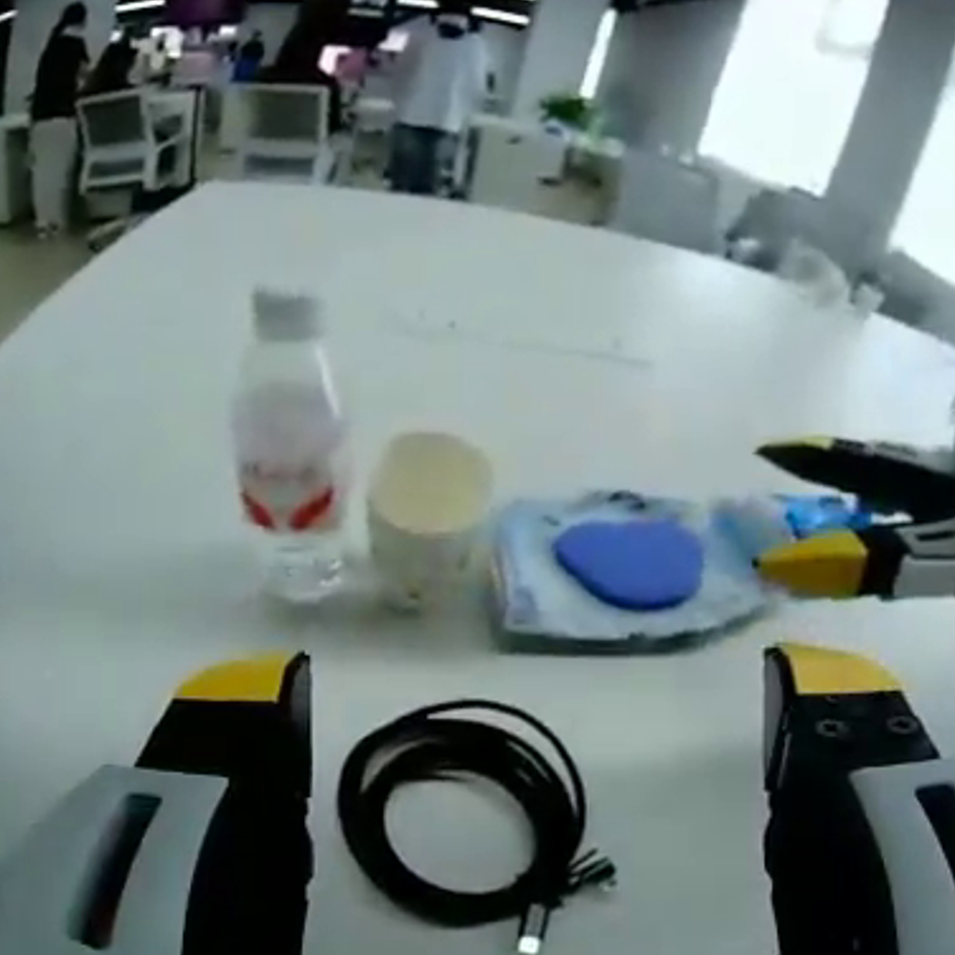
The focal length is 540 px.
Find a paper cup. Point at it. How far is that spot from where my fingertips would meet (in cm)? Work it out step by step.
Where the fingertips would meet: at (509, 637), depth: about 12.4 cm
Paper cup: at (430, 486), depth: about 26.6 cm
Ahead = object depth - fingertip depth = 26.6 - 12.4 = 14.2 cm
Right of the fingertips: about -4.2 cm
Down from the fingertips: about -2.2 cm
Total distance = sqrt(ahead^2 + right^2 + down^2) = sqrt(14.2^2 + (-4.2)^2 + (-2.2)^2) = 15.0 cm
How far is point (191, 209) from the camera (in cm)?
74.3
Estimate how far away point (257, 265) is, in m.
0.601
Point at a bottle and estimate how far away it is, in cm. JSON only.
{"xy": [290, 425], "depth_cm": 20.7}
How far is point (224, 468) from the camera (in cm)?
33.7
